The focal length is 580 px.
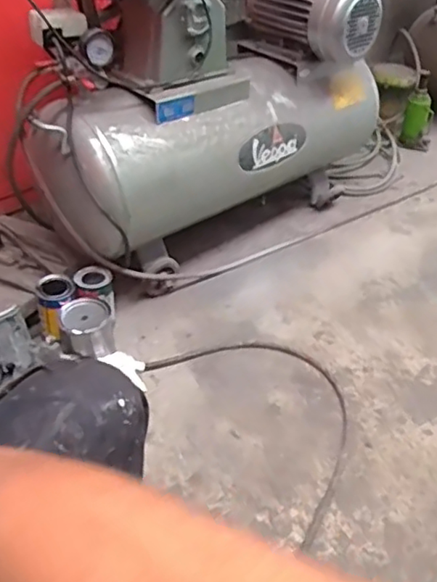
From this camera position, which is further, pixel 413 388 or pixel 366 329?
pixel 366 329

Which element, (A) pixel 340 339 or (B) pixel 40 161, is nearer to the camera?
(B) pixel 40 161

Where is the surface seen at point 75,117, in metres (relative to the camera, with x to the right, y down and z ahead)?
(-0.262, -0.322, 1.067)

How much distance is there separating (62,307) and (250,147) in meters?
0.511

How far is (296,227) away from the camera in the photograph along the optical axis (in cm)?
156.2

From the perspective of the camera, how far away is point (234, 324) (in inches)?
49.71

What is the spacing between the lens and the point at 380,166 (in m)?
1.896

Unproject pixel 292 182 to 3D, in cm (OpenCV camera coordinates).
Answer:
(20.8, -30.4, 158.5)

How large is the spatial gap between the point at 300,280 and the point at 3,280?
0.652 m

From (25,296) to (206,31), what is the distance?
2.068 ft

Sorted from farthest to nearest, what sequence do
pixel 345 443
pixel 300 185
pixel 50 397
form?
1. pixel 300 185
2. pixel 345 443
3. pixel 50 397

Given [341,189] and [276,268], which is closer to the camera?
[276,268]

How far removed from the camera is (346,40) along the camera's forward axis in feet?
4.062

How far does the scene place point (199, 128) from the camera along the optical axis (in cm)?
116.8

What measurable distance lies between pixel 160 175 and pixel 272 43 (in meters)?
0.534

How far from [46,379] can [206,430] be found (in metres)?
0.605

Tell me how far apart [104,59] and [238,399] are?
2.203ft

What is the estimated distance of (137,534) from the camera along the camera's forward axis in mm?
258

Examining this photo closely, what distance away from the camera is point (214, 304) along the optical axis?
4.290 ft

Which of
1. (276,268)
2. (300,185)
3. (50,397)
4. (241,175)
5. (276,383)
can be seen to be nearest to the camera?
(50,397)

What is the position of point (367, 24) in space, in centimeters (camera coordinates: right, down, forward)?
(33.6, -60.3, 123.4)

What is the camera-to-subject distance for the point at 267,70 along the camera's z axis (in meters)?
1.310

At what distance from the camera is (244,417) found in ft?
3.611
